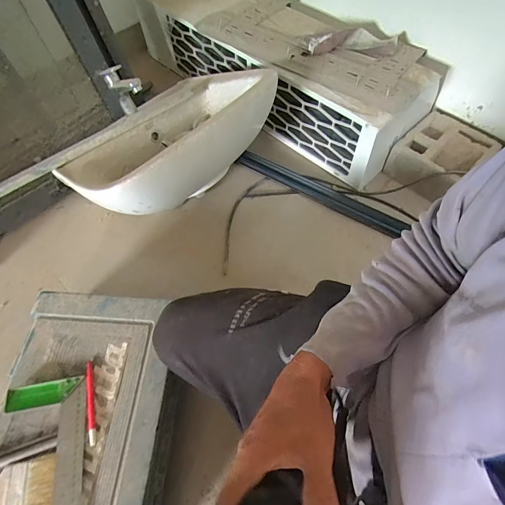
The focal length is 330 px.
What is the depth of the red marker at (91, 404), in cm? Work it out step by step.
Edge pixels: (89, 360), (92, 446)
True size across the line of sight ≈ 14.4 cm
Size in pixels = √((92 - 89)² + (446 - 360)²) = 86 px
Depth = focal length · true size / size in pixels = 330 · 14.4 / 86 = 55.3 cm
